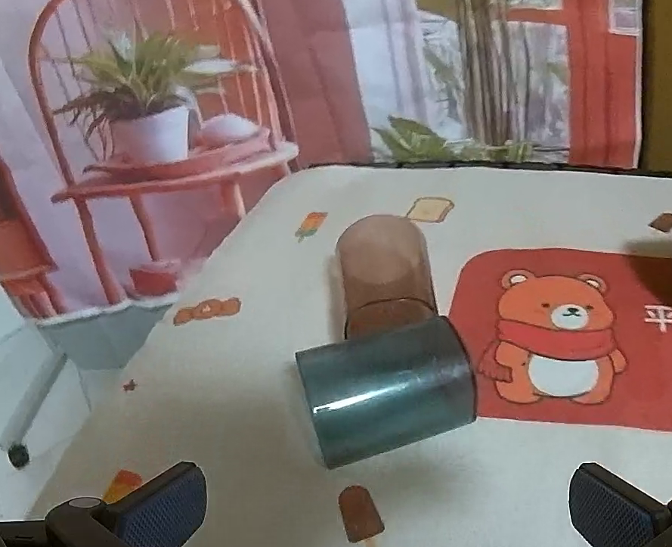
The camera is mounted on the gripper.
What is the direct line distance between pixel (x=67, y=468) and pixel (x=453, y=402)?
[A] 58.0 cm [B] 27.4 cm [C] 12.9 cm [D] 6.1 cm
[B] 27.4 cm
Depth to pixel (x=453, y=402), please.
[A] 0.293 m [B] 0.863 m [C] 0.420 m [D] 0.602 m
[A] 0.293 m
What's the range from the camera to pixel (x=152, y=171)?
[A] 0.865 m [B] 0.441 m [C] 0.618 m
[A] 0.865 m
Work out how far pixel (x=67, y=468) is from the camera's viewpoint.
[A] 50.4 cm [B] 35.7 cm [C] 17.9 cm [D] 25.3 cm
[B] 35.7 cm
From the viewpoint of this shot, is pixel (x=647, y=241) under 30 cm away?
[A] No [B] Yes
[A] No
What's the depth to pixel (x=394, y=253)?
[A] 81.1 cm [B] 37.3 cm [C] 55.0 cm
[B] 37.3 cm
